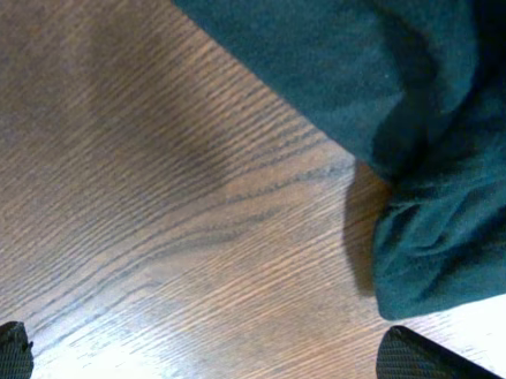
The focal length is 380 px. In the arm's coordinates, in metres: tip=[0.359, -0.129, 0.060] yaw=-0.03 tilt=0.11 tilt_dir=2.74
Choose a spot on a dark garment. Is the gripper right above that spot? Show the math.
Dark garment: at (431, 81)
Going straight down, the gripper lands at: (222, 227)
Error right in the picture ≈ 0.064 m
Error up in the picture ≈ 0.061 m
Picture right, in the arm's axes = (cos(yaw), sin(yaw)) = (cos(-0.03), sin(-0.03)) = (1.000, -0.030)
Picture up, in the arm's axes = (-sin(yaw), cos(yaw)) = (0.030, 1.000)
Move = error right × picture right + error up × picture up = 0.064 × (1.000, -0.030) + 0.061 × (0.030, 1.000) = (0.066, 0.059) m
Target = tip + move = (0.359, -0.129) + (0.066, 0.059) = (0.425, -0.070) m
Length of the move = √(0.066² + 0.059²) = 0.089 m
Lined up (within 0.02 m)? 0.089 ≥ 0.02, so no
